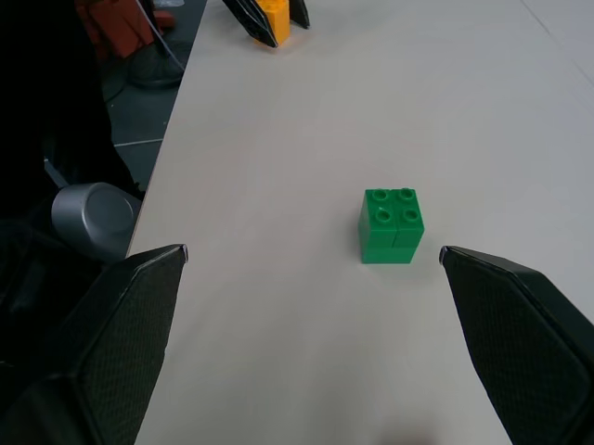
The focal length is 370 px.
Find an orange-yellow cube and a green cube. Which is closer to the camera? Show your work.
Orange-yellow cube: pixel (279, 23), depth: about 36.1 cm
Green cube: pixel (391, 222), depth: about 19.0 cm
Compare the depths: 19.0 < 36.1
Answer: green cube
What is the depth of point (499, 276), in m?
0.074
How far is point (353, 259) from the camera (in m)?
0.219
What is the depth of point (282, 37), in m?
0.378
